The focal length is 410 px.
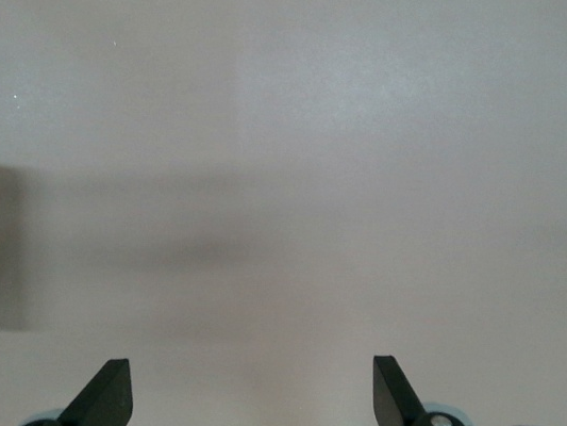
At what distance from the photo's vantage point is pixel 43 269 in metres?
0.609

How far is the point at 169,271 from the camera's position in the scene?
608mm

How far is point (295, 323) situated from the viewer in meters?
0.624

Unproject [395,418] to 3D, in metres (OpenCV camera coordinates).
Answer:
(0.033, 0.061, 0.122)

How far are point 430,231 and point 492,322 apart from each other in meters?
0.176

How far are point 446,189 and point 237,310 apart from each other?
0.351 m

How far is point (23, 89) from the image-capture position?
0.555 m

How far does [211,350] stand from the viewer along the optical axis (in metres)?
0.634

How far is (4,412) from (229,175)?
21.28 inches

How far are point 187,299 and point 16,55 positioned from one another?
0.409 m

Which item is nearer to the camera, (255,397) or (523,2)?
(523,2)

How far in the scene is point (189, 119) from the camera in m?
0.563

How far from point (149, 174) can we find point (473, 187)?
45.8 cm

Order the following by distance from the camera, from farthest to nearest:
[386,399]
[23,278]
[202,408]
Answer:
[202,408] → [23,278] → [386,399]

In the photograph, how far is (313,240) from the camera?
597 mm

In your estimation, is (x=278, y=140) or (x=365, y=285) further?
(x=365, y=285)

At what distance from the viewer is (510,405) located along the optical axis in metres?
0.652

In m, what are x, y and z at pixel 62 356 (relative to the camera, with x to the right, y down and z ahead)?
(-0.348, 0.225, 0.638)

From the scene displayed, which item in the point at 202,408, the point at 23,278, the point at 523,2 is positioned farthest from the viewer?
the point at 202,408

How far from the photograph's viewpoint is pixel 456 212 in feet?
1.930

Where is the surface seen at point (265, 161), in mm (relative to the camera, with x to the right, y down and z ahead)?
(-25, -72, 574)

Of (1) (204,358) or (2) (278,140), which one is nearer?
(2) (278,140)

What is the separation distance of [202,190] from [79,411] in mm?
478
